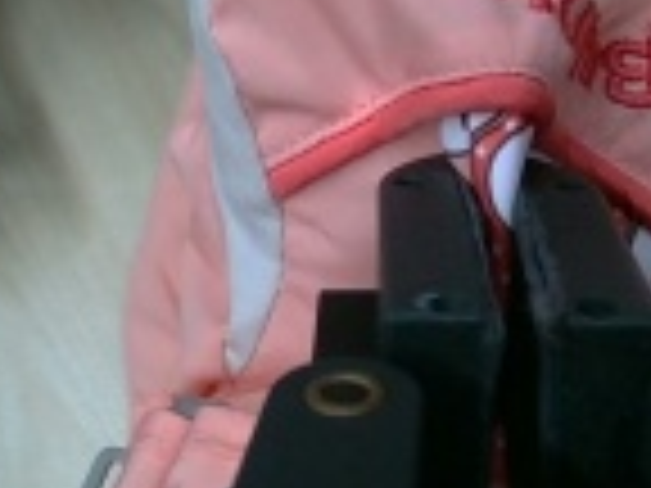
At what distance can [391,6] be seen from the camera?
0.365 ft

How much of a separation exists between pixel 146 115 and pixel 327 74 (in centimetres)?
17.7

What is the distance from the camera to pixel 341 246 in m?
0.114

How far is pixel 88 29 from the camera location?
30.2 cm

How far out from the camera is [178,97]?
0.282 m

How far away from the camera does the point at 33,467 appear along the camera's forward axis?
0.250 meters

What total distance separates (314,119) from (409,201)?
0.082 feet

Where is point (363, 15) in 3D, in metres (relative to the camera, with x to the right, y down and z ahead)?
(0.005, -0.027, 0.112)

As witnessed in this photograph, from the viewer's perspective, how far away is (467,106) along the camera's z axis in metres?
0.108

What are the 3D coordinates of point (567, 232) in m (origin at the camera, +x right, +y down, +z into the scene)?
(0.022, -0.001, 0.088)

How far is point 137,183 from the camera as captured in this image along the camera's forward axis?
10.79 inches

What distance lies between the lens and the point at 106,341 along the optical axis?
0.846 ft

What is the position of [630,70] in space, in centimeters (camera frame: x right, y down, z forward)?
(3.9, -2.2, 12.0)

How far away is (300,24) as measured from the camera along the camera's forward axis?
0.115 metres
